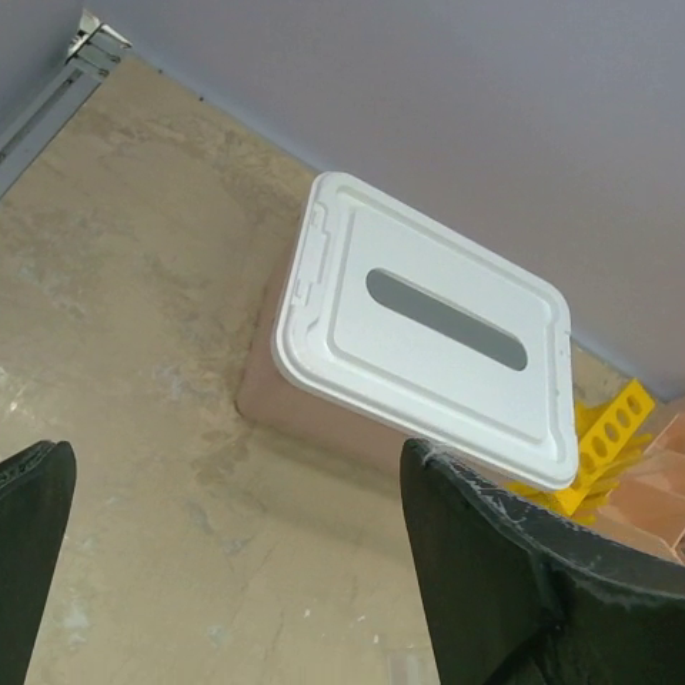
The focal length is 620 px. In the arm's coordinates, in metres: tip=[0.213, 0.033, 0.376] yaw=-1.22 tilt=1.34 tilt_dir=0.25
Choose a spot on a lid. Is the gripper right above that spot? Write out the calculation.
Lid: pixel (424, 328)
Going straight down, the gripper lands at: (42, 598)
Gap right in the image: about 0.245 m
Gap up in the image: about 0.201 m
Image right, in the arm's axes = (cos(yaw), sin(yaw)) = (cos(-1.22), sin(-1.22)) = (0.344, -0.939)
Image up, in the arm's axes = (-sin(yaw), cos(yaw)) = (0.939, 0.344)
Move = gap right * image right + gap up * image up = 0.245 * (0.344, -0.939) + 0.201 * (0.939, 0.344) = (0.273, -0.161) m
Goal = tip + move = (0.213, 0.033) + (0.273, -0.161) = (0.486, -0.128) m
Length of the move = sqrt(0.273^2 + (-0.161)^2) = 0.317 m
Lined up (within 0.02 m)? 0.317 >= 0.02, so no
